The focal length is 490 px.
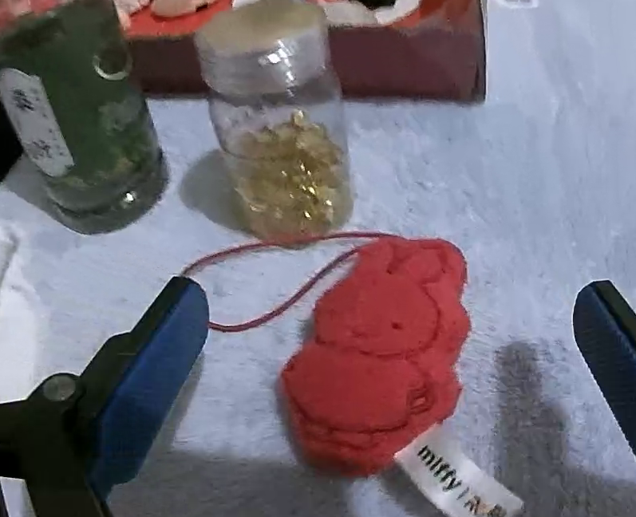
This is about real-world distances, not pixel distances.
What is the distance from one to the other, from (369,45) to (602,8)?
20.6 cm

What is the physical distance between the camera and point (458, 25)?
0.178 meters

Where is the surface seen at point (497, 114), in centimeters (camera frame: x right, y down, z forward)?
(8.2, -6.5, 20.8)

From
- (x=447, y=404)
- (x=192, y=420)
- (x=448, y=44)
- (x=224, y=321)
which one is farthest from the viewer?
(x=448, y=44)

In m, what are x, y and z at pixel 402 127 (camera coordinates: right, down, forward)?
(0.037, -0.058, 0.209)

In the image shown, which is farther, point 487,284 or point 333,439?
point 487,284

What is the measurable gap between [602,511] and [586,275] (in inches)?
3.15

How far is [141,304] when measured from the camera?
0.549 feet

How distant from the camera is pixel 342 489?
0.397ft

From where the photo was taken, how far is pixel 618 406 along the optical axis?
0.085m

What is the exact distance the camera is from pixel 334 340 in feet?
0.400

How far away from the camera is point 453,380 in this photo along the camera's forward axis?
11.0 cm

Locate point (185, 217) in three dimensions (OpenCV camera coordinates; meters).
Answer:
(-0.053, -0.015, 0.192)

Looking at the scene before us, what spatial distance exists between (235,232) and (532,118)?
14.1cm

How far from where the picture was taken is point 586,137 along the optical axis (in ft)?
0.623

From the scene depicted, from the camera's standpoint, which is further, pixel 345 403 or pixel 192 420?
pixel 192 420

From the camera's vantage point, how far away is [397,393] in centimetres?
10.7

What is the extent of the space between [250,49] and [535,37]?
208 millimetres

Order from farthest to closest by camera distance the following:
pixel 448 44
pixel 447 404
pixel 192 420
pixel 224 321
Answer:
1. pixel 448 44
2. pixel 224 321
3. pixel 192 420
4. pixel 447 404

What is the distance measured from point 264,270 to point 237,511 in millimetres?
82

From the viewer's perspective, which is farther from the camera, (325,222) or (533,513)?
(325,222)

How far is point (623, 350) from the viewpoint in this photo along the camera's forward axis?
0.272 ft

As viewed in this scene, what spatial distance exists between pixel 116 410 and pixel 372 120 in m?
0.173
